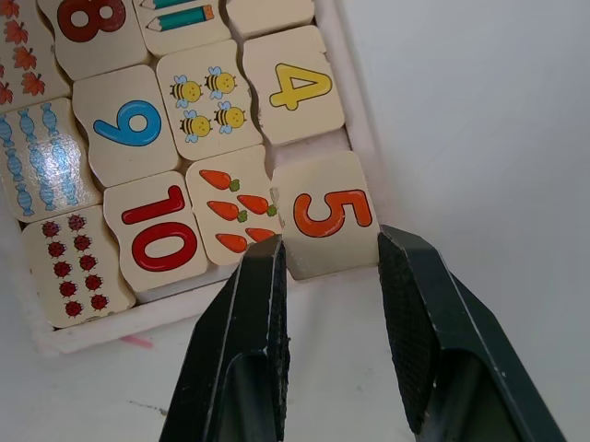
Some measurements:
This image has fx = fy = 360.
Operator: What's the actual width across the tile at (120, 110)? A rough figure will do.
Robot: 25 mm
